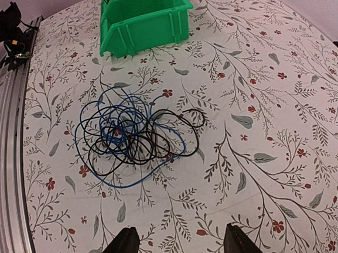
| forward reach from the fingertips to the metal rail @ (6, 170) | 15.2cm. |
| alignment offset from the gripper axis to the green bin @ (143, 20) | Left 5.5cm, up 13.2cm. |
| TCP lateral offset to the metal rail @ (6, 170) | Left 30.9cm. |
| the green bin @ (143, 20) depth along approach from the jaw tips | 27.8cm. |
